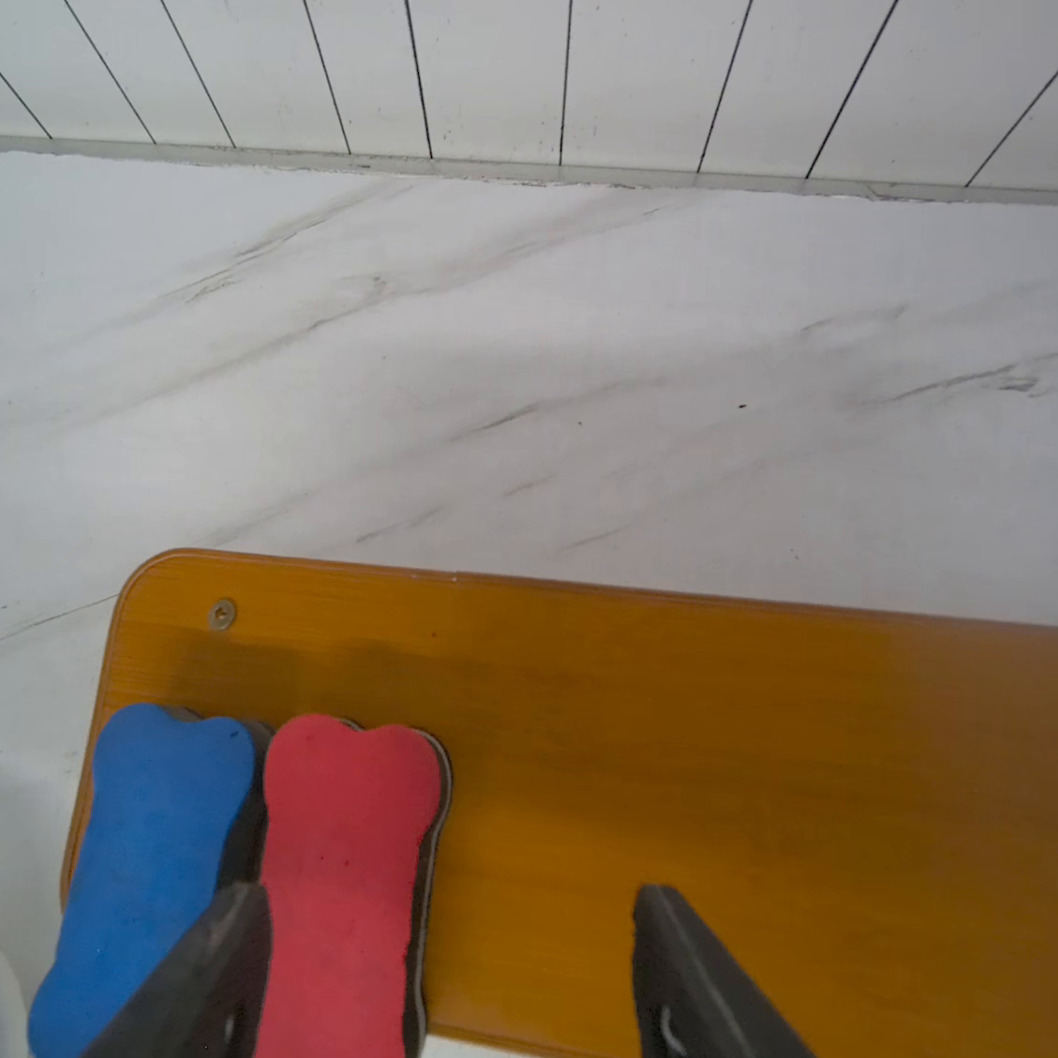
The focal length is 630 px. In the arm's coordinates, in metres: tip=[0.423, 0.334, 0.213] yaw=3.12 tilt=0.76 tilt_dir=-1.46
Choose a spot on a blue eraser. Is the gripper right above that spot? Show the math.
Blue eraser: at (145, 855)
Spot straight below the gripper: (478, 867)
Offset right in the image ≈ -0.070 m
Offset up in the image ≈ 0.003 m
Image right, in the arm's axes = (cos(yaw), sin(yaw)) = (cos(3.12), sin(3.12)) = (-1.000, 0.022)
Image up, in the arm's axes = (-sin(yaw), cos(yaw)) = (-0.022, -1.000)
Move = offset right · image right + offset up · image up = -0.070 · (-1.000, 0.022) + 0.003 · (-0.022, -1.000) = (0.070, -0.005) m
Target = tip + move = (0.423, 0.334) + (0.070, -0.005) = (0.493, 0.329) m
Distance to move = √(0.070² + (-0.005)²) = 0.070 m
Lined up (within 0.02 m)? 0.070 ≥ 0.02, so no
